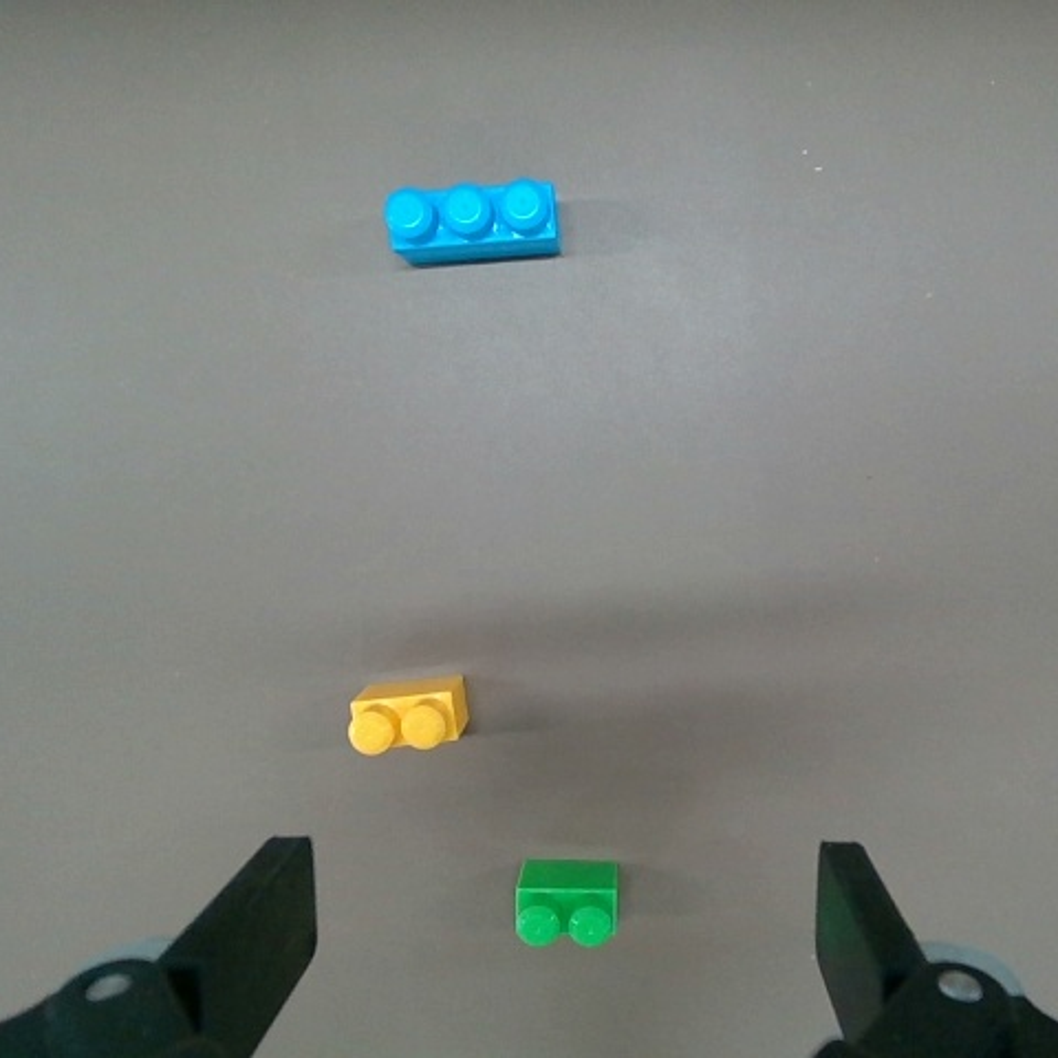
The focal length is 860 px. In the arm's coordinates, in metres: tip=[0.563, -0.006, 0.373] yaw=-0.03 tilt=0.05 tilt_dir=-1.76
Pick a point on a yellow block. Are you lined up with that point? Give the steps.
Yellow block: pixel (424, 715)
Spot straight below the gripper: (613, 551)
Error right in the image ≈ -0.111 m
Error up in the image ≈ -0.085 m
Image right, in the arm's axes = (cos(yaw), sin(yaw)) = (cos(-0.03), sin(-0.03)) = (1.000, -0.030)
Image up, in the arm's axes = (-sin(yaw), cos(yaw)) = (0.030, 1.000)
Move = error right × image right + error up × image up = -0.111 × (1.000, -0.030) + (-0.085) × (0.030, 1.000) = (-0.114, -0.082) m
Target = tip + move = (0.563, -0.006) + (-0.114, -0.082) = (0.449, -0.088) m
Length of the move = √((-0.114)² + (-0.082)²) = 0.140 m
Lined up (within 0.02 m)? 0.140 ≥ 0.02, so no
